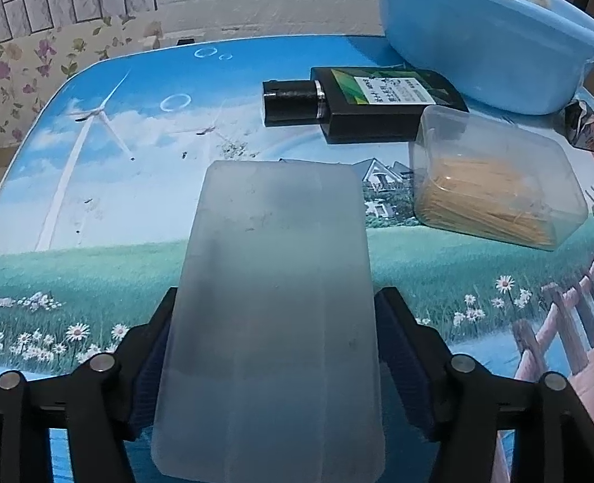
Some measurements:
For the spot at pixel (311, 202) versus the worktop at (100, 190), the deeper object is the worktop at (100, 190).
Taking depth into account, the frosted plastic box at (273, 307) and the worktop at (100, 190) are 123 millimetres apart.
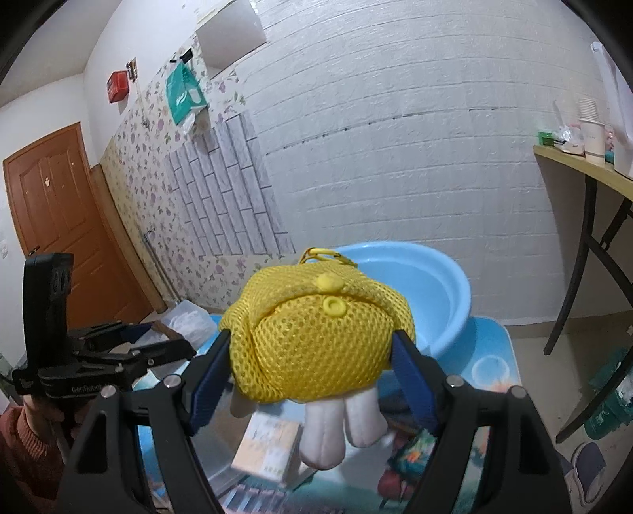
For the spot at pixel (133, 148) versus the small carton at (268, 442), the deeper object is the spot at pixel (133, 148).
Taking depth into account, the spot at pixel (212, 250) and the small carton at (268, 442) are 1165 millimetres apart.
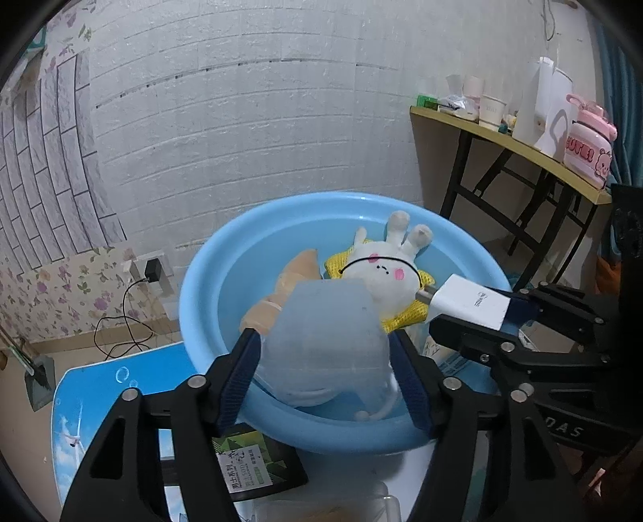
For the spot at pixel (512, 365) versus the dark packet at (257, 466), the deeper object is the dark packet at (257, 466).
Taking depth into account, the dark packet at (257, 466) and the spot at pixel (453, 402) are 138 millimetres apart.
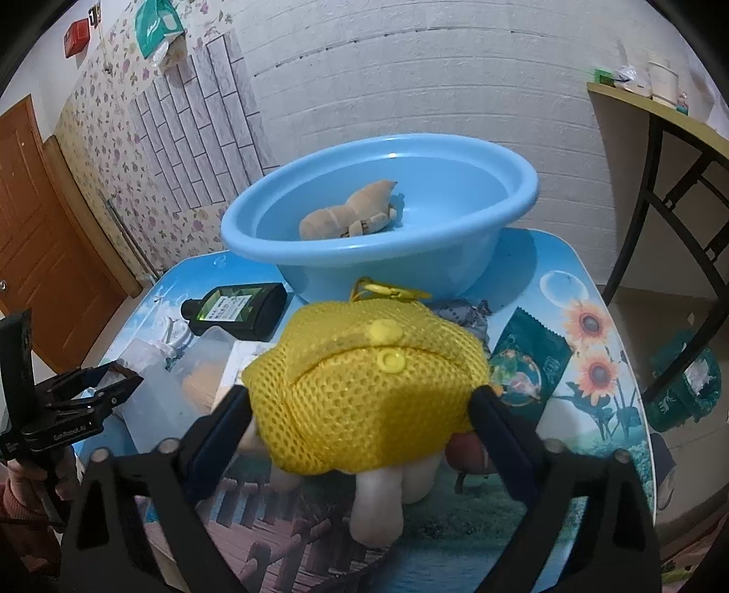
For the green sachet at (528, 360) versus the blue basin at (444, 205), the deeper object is the blue basin.
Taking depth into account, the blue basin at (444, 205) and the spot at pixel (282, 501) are 301 millimetres apart.
